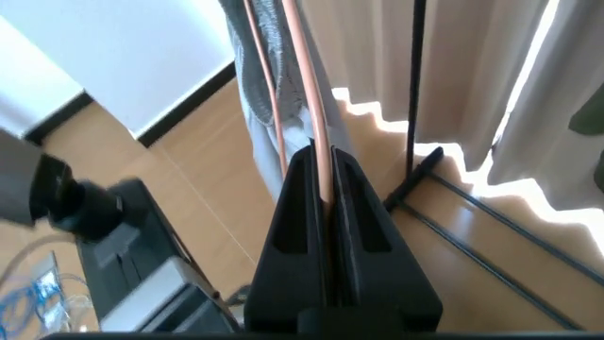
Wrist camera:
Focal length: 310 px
<question>between pixel (x=538, y=232) and pixel (x=33, y=258) which is further from camera</question>
<answer>pixel (x=33, y=258)</answer>
<question>Depth of pixel (x=234, y=154) from the viewer? No need to be exact. Say it as you would aloud.</question>
<answer>one hundred forty-four centimetres</answer>
<question>Quick check: how far is pixel (x=538, y=232) from pixel (x=234, y=154)? No need to be exact. Say it as you would aloud.</question>
<answer>one hundred seventeen centimetres</answer>
<question>Tell me how far into the scene pixel (x=28, y=183) sits, measured from the camera. No need to be exact. Say it as you would aloud.</question>
<answer>thirty-six centimetres</answer>
<question>Let me know the depth of pixel (x=80, y=40). No need to be exact. Say it as you would aloud.</question>
<answer>one hundred twenty-four centimetres</answer>
<question>How much distance separates the camera from pixel (x=158, y=25)? No need to be exact. Say it as you would aloud.</question>
<answer>one hundred forty centimetres</answer>
<question>For this image, determine the depth of pixel (x=124, y=130). No need to be exact. Say it as you would aloud.</question>
<answer>one hundred eighty centimetres</answer>
